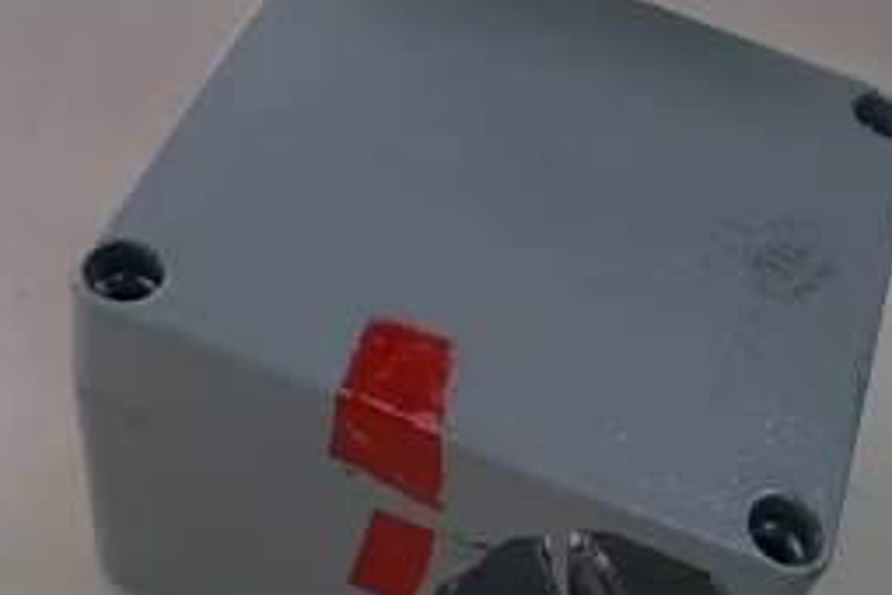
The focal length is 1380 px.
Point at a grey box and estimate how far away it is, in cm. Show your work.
Pixel: (634, 211)
Endpoints: (127, 200), (848, 470)
Size in the image = sqrt((848 - 127)^2 + (470 - 200)^2) = 770 px
Actual size: about 7.5 cm
Depth = focal length * actual size / size in the image = 1380 * 7.5 / 770 = 13.4 cm
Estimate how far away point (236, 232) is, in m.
0.136
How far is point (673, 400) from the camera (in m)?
0.133
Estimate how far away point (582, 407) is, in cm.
13.1
